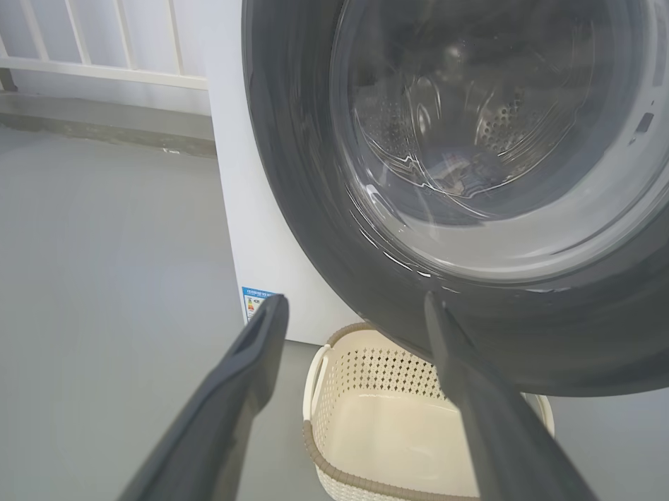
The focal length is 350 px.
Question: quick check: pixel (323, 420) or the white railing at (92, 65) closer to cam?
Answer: pixel (323, 420)

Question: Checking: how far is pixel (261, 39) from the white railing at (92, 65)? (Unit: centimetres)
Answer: 124.0 cm

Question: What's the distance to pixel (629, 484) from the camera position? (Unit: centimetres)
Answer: 45.2 cm

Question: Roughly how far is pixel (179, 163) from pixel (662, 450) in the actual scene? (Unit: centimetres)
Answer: 136.7 cm

